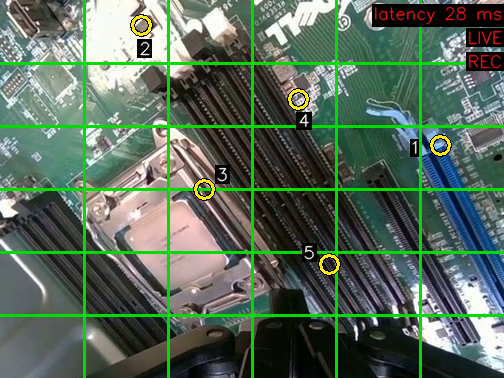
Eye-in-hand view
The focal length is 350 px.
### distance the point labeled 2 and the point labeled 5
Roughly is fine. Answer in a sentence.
The vector from the point labeled 2 to the point labeled 5 has a length of 0.12 m.

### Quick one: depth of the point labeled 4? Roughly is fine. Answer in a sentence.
From the viewpoint of this photo, the point labeled 4 is 0.13 m away.

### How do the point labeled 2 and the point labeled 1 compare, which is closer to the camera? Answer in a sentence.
From the camera's viewpoint, the closer of the point labeled 2 and the point labeled 1 is the point labeled 1.

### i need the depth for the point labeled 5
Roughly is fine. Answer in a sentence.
The depth of the point labeled 5 is 0.15 m.

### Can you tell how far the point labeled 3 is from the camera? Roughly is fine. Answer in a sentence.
The point labeled 3 has a depth from the camera of 0.15 m.

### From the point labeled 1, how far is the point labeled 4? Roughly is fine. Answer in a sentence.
The segment joining the point labeled 1 and the point labeled 4 has a length of 0.05 m.

